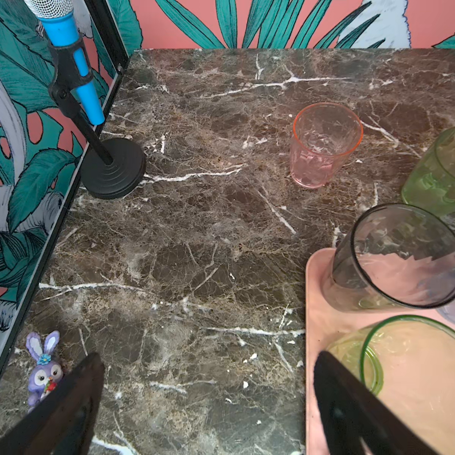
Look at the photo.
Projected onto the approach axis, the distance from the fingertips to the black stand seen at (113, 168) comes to 36.3 centimeters.
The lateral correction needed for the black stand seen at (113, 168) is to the left.
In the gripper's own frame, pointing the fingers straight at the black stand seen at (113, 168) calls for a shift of 15.0 centimeters left and 3.3 centimeters down.
